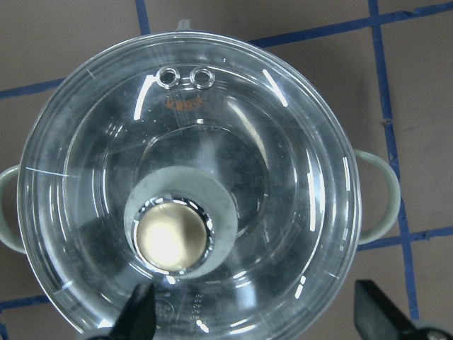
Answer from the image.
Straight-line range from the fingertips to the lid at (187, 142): 19.0 centimetres.
